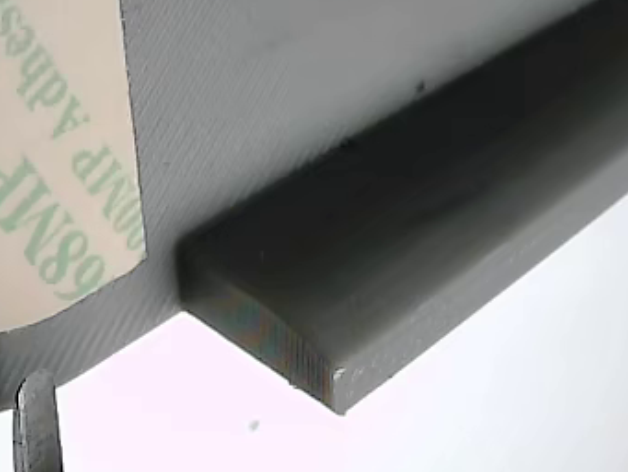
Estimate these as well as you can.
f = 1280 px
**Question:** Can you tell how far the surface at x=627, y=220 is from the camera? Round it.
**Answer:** 0.34 metres

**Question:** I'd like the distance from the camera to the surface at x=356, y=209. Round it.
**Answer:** 0.13 metres

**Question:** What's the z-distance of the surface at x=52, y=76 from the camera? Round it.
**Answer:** 0.10 metres

